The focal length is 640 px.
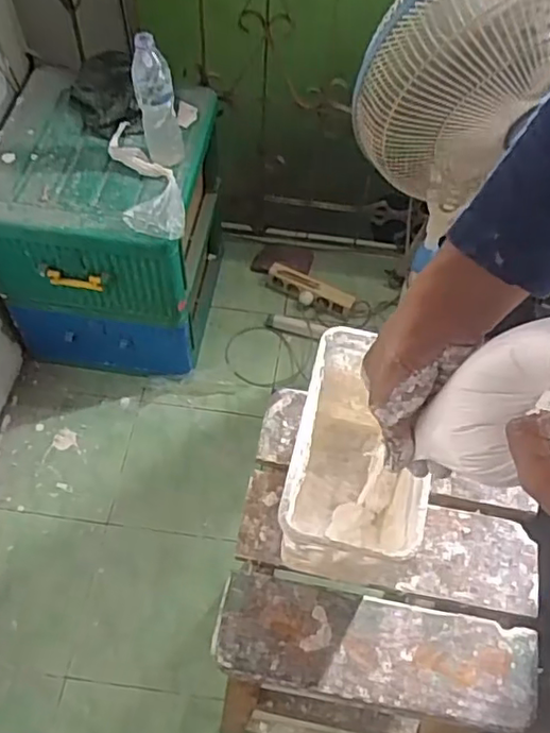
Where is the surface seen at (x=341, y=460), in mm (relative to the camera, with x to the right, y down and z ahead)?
(69, 98, 658)

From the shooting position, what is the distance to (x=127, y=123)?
124.3 centimetres

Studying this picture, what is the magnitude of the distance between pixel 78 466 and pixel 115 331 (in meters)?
0.302

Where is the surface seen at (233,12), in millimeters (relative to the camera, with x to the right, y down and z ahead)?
(-79, -664, 1247)

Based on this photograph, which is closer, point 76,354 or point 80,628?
point 80,628

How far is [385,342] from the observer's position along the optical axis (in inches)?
16.39

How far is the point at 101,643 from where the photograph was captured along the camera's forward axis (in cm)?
120.2

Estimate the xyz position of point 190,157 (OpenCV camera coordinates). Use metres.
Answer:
(-0.157, -0.387, 1.220)

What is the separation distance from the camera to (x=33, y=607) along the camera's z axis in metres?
1.223

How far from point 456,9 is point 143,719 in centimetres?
118.1

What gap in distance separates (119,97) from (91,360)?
0.549 meters

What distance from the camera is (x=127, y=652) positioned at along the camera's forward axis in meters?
1.199

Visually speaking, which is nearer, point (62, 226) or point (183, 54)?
point (62, 226)

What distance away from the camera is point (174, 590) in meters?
1.265

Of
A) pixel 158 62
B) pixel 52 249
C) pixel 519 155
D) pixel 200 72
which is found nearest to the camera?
pixel 519 155

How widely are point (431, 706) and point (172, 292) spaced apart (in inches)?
35.19

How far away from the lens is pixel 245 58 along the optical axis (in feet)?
4.312

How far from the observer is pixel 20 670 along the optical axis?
1.160 m

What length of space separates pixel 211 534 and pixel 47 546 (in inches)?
13.09

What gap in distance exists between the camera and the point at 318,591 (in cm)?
59.1

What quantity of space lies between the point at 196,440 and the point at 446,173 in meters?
0.828

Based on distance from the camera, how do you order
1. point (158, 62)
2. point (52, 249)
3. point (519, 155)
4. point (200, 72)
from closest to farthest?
point (519, 155) → point (158, 62) → point (52, 249) → point (200, 72)
